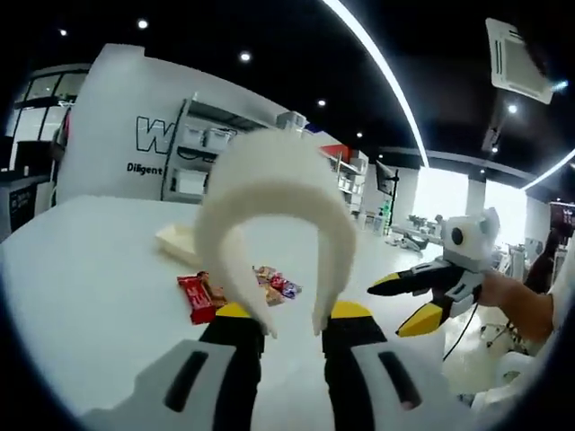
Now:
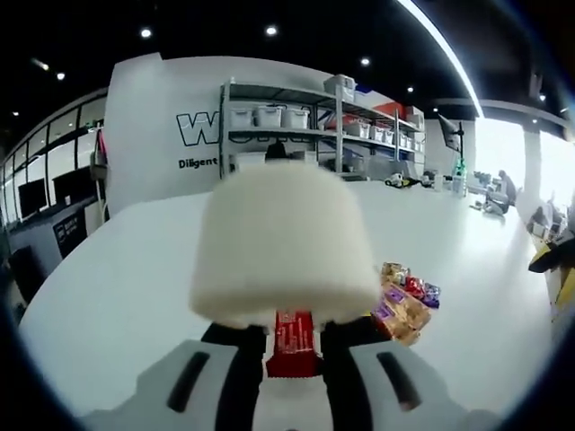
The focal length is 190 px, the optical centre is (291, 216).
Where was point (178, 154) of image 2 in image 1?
[128, 156]
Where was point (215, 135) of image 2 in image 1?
[165, 145]
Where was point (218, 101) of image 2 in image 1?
[177, 114]
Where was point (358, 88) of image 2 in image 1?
[307, 127]
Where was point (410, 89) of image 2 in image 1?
[359, 134]
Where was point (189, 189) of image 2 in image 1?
[131, 193]
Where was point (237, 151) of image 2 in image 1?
[181, 166]
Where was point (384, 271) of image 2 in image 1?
[258, 270]
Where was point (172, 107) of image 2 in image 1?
[136, 108]
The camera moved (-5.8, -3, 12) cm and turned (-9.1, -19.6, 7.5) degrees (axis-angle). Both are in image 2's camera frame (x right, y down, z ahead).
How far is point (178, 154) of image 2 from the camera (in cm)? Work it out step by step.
Match in image 1: (128, 156)
Lens distortion: too large to triangulate
Depth by eye ≈ 198.3 cm
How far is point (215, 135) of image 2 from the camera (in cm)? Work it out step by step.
Match in image 1: (165, 145)
Lens distortion: too large to triangulate
Depth by eye ≈ 216.3 cm
